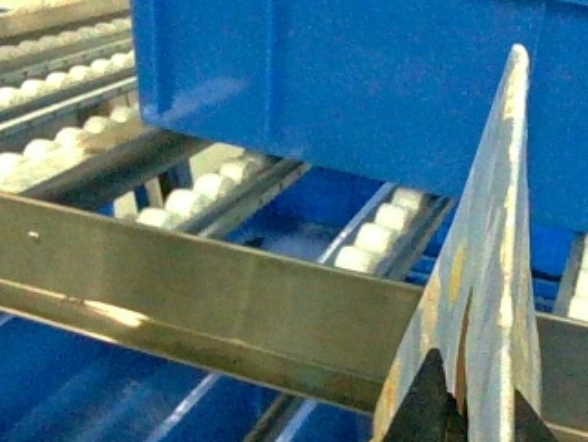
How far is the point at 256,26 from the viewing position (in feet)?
1.784

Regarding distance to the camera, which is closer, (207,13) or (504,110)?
(504,110)

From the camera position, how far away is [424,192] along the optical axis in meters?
0.549

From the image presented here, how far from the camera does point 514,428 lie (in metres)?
0.077

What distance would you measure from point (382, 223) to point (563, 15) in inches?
7.58

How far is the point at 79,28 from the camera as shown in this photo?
3.571ft

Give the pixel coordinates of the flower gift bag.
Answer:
(492,205)

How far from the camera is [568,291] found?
0.442 meters

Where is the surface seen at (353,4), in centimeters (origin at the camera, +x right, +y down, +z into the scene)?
(4.1, -14.9, 50.0)

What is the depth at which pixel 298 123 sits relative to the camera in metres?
0.568

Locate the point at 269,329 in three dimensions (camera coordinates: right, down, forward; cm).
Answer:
(-1.4, 6.7, 46.5)

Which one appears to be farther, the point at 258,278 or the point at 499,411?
the point at 258,278

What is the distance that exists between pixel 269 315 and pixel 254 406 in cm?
65.2

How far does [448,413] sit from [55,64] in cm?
103.7

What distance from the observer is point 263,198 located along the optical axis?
0.642 m

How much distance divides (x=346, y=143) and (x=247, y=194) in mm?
108

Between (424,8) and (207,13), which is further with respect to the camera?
(207,13)

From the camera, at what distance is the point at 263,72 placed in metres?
0.559
